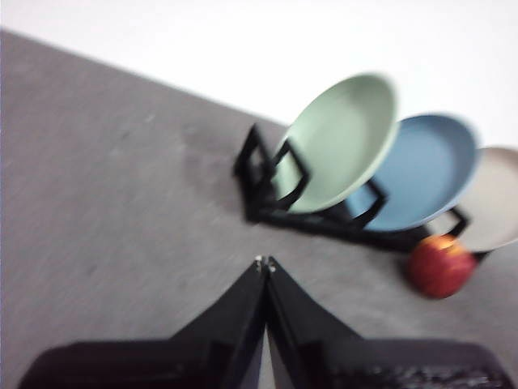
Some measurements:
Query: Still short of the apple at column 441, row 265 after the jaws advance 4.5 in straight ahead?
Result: Yes
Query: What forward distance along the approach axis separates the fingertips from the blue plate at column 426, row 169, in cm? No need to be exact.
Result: 38
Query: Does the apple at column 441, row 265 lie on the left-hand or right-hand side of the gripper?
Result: right
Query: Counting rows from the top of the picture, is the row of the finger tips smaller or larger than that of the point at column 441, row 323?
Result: Smaller
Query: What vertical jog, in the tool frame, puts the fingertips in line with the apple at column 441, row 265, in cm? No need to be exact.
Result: 15 down
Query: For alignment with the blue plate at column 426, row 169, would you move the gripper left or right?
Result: right
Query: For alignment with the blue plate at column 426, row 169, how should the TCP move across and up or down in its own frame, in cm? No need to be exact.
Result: 22 to the right, then 8 down
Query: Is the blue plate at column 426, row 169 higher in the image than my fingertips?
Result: Yes
